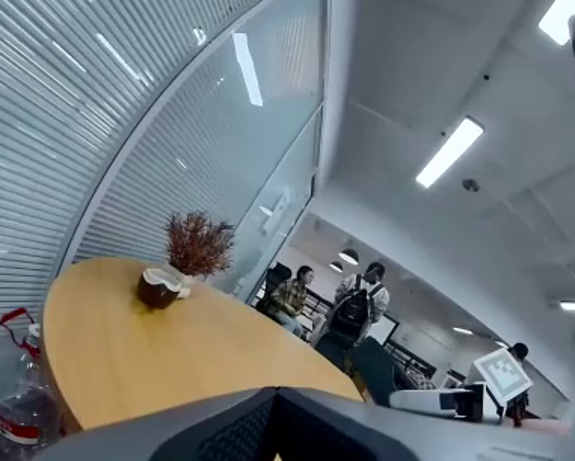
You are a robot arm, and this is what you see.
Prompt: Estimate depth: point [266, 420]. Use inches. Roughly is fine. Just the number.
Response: 3

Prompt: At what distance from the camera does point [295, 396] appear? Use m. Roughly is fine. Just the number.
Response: 0.08

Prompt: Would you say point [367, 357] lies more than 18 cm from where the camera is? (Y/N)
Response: Y

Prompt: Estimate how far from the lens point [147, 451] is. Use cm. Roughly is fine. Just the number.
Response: 4

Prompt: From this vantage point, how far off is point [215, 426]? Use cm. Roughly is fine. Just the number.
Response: 6

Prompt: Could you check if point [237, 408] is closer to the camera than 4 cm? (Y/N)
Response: N

